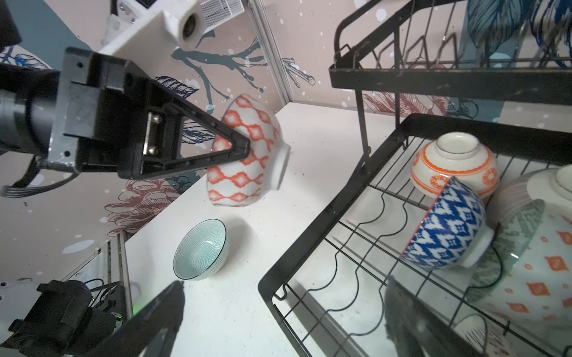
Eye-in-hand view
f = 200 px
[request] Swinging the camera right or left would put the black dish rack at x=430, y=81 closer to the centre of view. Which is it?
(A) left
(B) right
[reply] (B) right
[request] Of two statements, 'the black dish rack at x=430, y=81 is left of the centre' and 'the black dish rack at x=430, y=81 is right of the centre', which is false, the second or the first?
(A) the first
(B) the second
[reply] (A) the first
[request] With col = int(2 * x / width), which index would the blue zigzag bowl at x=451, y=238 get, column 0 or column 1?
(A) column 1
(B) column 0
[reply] (A) column 1
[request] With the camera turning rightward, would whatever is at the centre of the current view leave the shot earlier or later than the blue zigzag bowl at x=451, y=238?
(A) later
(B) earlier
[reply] (B) earlier
